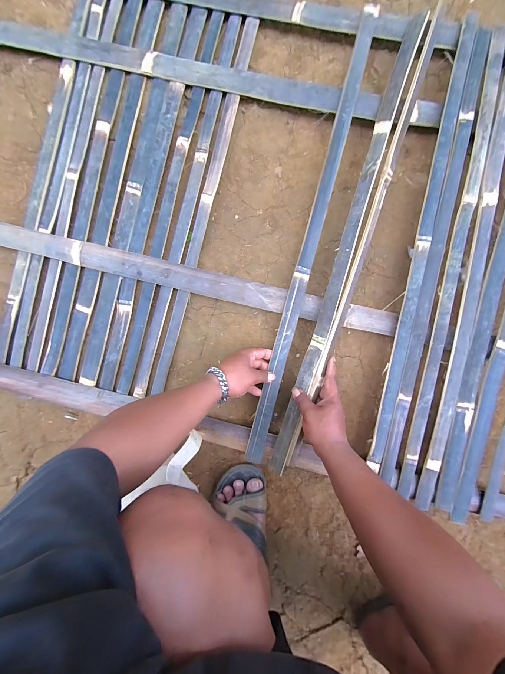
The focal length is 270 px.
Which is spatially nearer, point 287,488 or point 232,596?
point 232,596

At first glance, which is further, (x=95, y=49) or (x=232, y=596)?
(x=95, y=49)

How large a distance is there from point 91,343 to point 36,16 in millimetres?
718

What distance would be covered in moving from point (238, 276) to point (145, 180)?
275 mm

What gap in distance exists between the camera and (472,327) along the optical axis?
487 millimetres

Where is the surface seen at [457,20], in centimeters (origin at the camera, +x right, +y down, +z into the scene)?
(40.3, -62.1, 53.2)

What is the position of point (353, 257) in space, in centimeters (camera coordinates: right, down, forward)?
(18.6, -14.6, 49.7)

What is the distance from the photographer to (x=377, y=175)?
1.639 feet

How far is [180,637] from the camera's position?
0.18 m

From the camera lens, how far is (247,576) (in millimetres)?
238

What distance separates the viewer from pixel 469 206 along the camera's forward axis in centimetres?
48.9

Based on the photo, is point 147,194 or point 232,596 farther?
point 147,194

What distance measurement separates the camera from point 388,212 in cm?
54.7

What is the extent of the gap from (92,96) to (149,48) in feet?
0.50

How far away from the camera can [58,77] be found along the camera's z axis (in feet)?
1.87

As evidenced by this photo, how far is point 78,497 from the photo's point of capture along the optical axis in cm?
20.9

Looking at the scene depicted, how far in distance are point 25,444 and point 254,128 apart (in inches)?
32.17

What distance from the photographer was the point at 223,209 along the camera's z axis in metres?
0.57

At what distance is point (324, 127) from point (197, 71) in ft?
0.91

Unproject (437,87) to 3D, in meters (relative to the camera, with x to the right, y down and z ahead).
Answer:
(0.371, -0.499, 0.543)

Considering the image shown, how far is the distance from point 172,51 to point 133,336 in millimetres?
591
